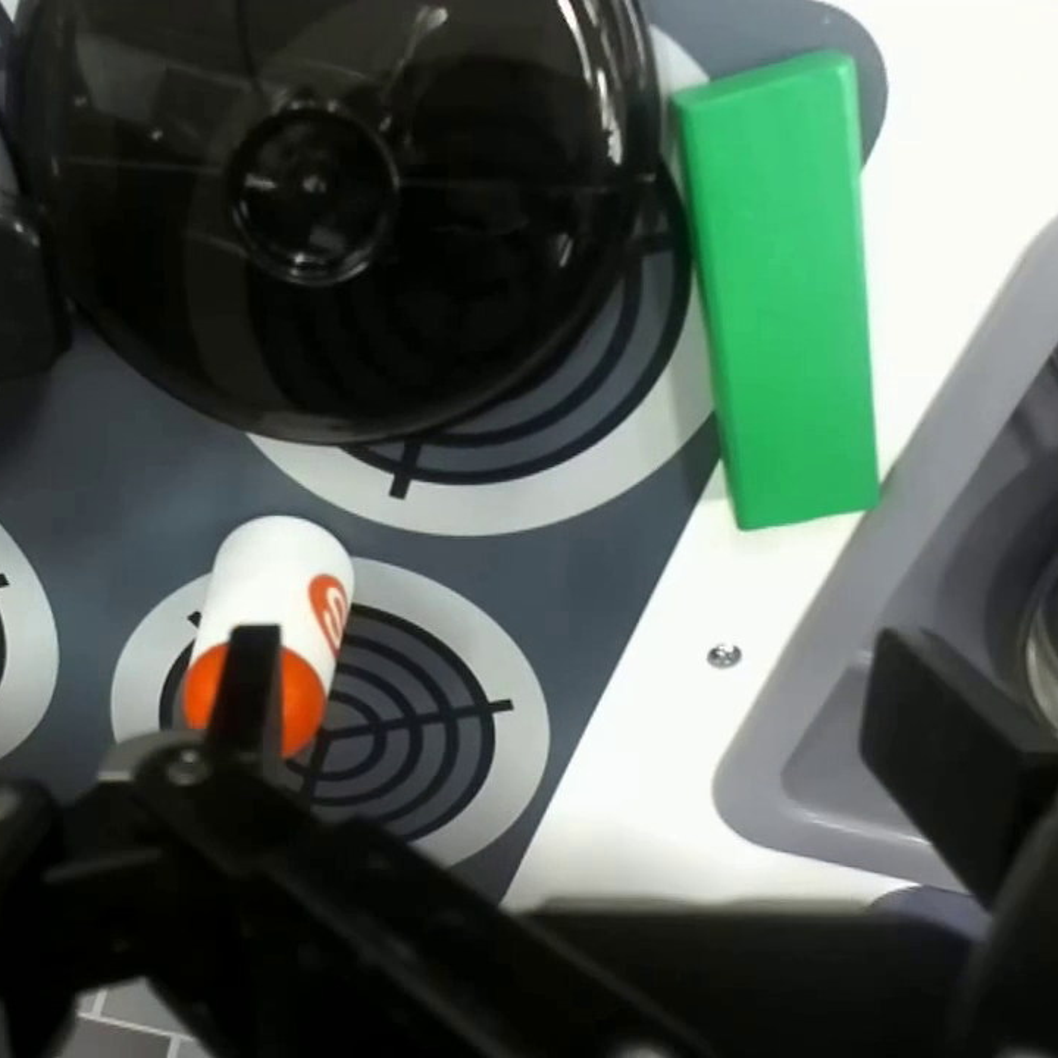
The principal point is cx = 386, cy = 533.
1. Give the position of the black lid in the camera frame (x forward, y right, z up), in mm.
(220, -9, 40)
